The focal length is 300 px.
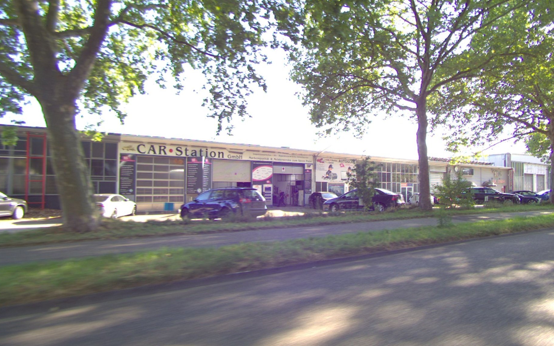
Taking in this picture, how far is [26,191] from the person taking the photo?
18740mm

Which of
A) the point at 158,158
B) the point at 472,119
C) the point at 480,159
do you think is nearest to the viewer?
the point at 158,158

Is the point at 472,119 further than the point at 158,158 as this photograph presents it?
Yes

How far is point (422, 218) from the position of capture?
11913 mm

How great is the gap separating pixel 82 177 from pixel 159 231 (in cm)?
240

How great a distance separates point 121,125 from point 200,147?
9.45 meters

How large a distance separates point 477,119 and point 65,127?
31.2 metres

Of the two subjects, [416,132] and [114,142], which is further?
[114,142]

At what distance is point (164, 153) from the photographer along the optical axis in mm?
22839

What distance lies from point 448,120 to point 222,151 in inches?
739

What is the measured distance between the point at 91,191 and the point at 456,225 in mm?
10861

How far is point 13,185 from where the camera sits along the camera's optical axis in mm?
18500

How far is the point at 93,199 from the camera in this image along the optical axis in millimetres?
8263

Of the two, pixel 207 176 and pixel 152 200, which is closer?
pixel 152 200

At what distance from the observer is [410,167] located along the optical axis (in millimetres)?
45644

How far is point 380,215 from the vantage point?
12.3 meters

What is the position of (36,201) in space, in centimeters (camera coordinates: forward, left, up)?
(1901, 1508, -170)

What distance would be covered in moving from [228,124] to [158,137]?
38.2 ft

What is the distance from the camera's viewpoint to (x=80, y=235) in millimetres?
7658

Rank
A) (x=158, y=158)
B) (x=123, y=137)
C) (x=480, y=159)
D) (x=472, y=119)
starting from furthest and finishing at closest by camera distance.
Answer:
(x=480, y=159) > (x=472, y=119) > (x=158, y=158) > (x=123, y=137)

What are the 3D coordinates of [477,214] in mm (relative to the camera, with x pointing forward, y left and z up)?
(13451, -9244, -1814)

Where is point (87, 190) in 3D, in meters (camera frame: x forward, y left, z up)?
(8.07, 5.04, -0.45)

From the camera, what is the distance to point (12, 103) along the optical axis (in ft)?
39.1
